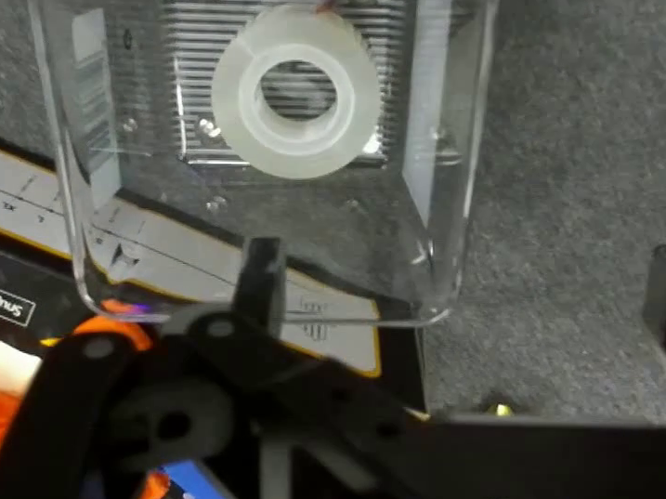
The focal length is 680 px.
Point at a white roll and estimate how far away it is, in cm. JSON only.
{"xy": [298, 151], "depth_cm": 22.8}
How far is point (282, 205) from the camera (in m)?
0.257
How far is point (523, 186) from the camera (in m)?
0.254
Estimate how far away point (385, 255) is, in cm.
26.7
